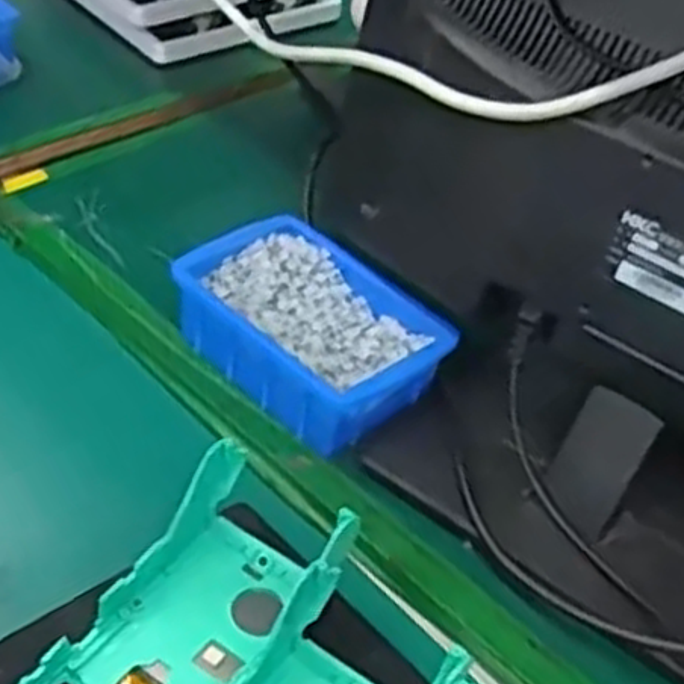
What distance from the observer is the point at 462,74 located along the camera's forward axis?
1.701ft

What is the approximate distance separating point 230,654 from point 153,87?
0.569 metres

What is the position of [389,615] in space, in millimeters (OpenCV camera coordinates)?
(22, 127, 474)

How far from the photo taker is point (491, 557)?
1.711 ft

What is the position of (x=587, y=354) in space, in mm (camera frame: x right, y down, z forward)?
(119, 7, 516)

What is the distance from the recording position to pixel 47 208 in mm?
707

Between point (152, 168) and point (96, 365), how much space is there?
0.165 m

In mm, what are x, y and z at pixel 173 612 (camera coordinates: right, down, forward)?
(-80, 128, 475)

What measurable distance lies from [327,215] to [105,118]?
0.917ft

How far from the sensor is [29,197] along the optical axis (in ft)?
2.339

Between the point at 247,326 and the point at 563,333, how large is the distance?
0.174m

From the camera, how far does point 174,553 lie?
0.506 meters

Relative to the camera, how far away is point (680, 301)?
47.8cm

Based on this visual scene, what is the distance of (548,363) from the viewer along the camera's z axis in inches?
21.00

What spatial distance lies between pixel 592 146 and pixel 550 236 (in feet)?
0.158

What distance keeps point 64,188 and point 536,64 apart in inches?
14.54

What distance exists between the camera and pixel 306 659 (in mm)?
466

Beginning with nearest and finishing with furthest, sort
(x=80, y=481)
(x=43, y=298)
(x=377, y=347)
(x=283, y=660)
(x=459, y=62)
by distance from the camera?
(x=283, y=660) → (x=459, y=62) → (x=377, y=347) → (x=43, y=298) → (x=80, y=481)

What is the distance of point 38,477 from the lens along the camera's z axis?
0.852 metres

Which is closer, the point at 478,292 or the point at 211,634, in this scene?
the point at 211,634

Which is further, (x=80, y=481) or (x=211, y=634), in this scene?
(x=80, y=481)

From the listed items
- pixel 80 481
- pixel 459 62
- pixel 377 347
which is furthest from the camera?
pixel 80 481

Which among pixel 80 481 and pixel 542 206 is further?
pixel 80 481
